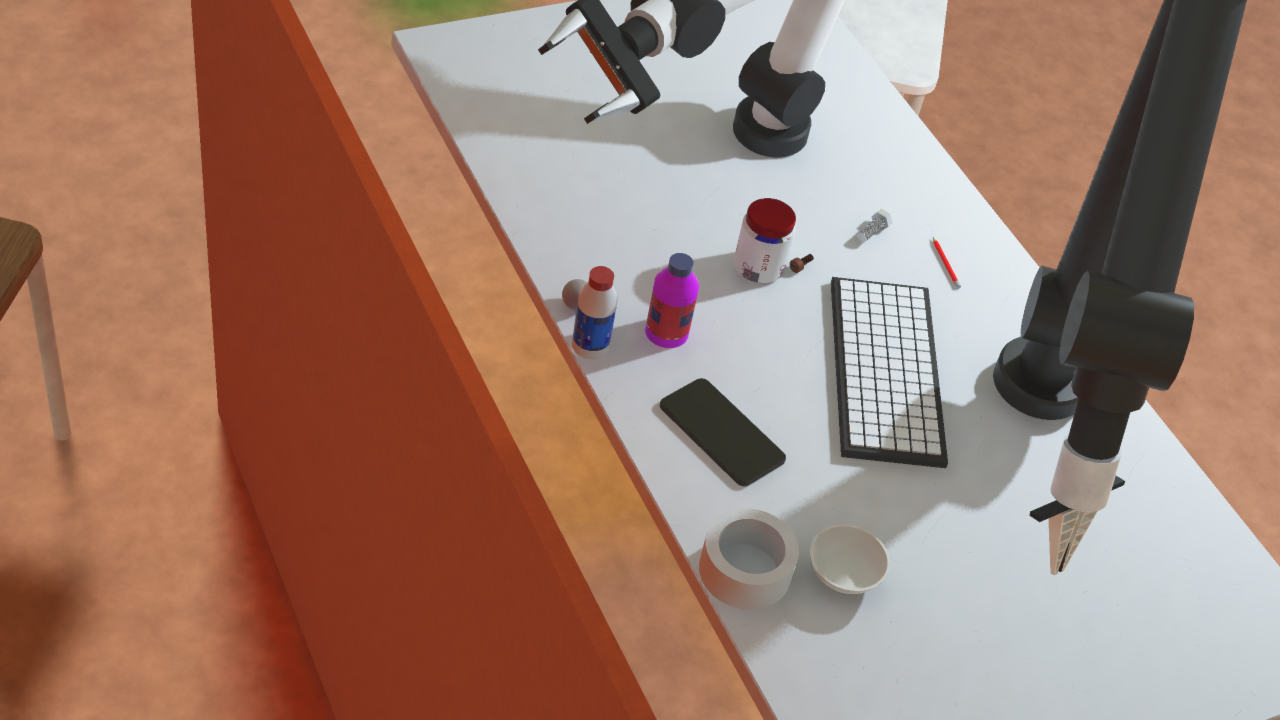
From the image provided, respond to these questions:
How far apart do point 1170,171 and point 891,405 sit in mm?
586

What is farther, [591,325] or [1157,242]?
[591,325]

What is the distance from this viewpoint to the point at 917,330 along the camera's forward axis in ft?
7.554

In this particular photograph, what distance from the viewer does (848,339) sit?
7.464ft

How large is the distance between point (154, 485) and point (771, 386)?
1215mm

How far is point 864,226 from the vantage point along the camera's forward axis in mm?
2450

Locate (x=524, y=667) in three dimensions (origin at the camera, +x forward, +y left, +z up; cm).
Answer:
(168.6, 10.9, -29.0)

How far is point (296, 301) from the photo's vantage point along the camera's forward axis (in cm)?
225.2

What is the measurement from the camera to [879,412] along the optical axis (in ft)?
7.212

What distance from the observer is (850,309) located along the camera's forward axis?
7.587 ft

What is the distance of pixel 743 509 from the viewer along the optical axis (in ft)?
6.649

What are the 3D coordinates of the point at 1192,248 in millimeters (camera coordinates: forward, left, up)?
(3690, -1142, 230)

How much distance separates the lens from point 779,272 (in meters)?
2.338

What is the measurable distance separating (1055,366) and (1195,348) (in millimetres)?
1403

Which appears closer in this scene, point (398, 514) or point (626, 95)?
point (398, 514)

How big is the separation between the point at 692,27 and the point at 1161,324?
2.668ft

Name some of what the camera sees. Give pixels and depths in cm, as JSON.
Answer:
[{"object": "bottle", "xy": [595, 314], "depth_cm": 215.9}]

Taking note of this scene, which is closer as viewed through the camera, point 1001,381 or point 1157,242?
point 1157,242
